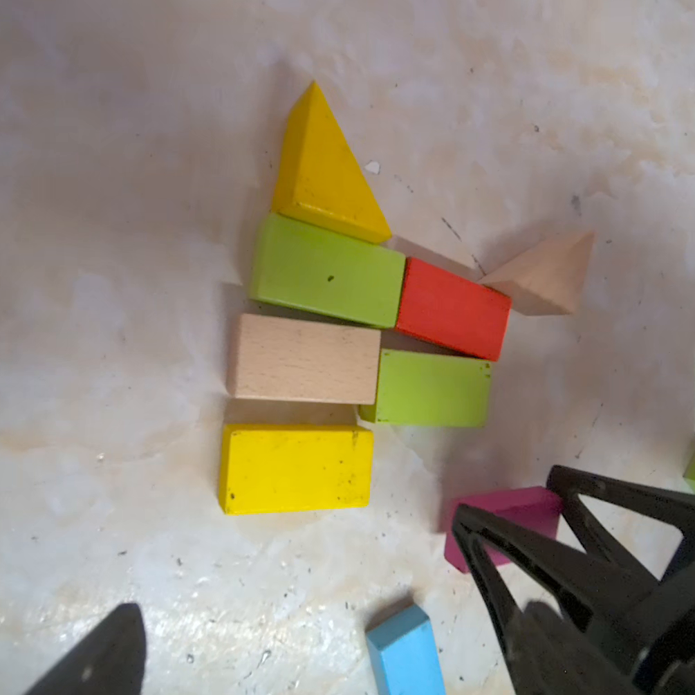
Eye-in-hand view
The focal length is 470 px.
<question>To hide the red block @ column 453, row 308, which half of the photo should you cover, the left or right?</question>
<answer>right</answer>
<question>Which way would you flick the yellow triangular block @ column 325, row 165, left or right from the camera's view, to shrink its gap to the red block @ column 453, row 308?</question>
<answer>right</answer>
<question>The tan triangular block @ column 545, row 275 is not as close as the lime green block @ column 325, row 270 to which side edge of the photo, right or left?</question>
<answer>left</answer>
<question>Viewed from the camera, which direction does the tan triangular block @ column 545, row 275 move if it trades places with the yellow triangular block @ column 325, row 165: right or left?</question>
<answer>left</answer>
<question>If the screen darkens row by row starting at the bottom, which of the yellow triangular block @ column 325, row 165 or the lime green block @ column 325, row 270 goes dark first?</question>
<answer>the lime green block</answer>
